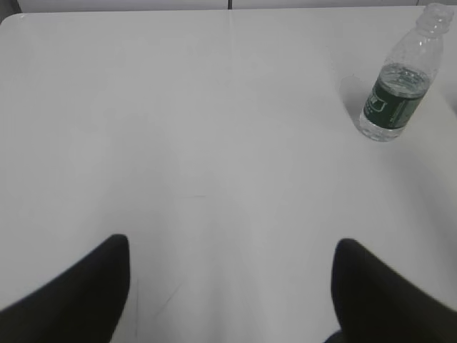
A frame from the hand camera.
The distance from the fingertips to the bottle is 36.2 centimetres.
